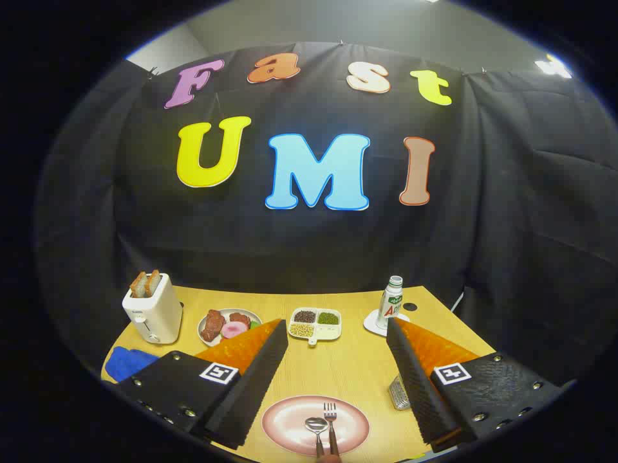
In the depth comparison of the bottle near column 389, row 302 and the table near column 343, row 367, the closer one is the table.
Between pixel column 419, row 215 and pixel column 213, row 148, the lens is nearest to pixel column 213, row 148.
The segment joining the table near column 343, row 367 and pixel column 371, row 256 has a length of 49 centimeters.
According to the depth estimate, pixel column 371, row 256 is 78 centimeters from the camera.
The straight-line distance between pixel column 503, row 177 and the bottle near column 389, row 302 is 78 centimeters.
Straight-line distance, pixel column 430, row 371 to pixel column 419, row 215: 81 centimeters.
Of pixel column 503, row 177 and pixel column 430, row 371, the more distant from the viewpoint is pixel column 503, row 177.
